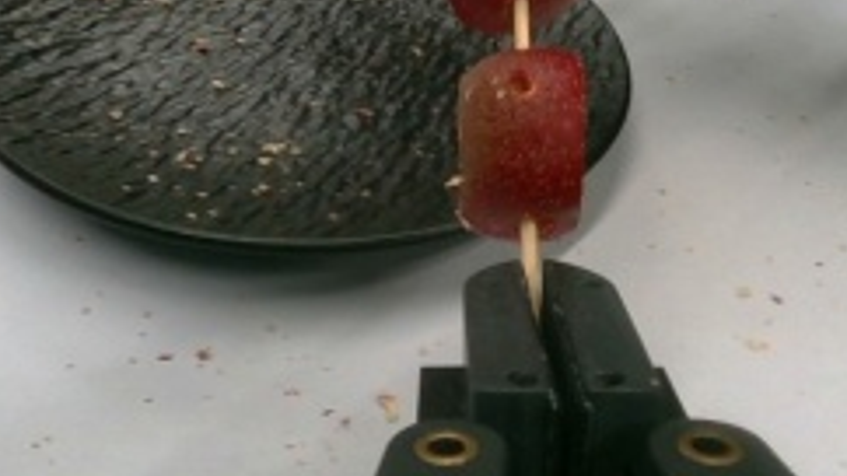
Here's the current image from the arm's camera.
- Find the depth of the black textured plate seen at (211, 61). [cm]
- I'd say 25.0 centimeters.
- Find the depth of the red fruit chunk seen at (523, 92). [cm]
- I'd say 9.7 centimeters.
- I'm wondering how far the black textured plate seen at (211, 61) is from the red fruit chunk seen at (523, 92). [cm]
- 18.3 centimeters
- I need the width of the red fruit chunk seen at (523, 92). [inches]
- I'd say 0.7 inches.
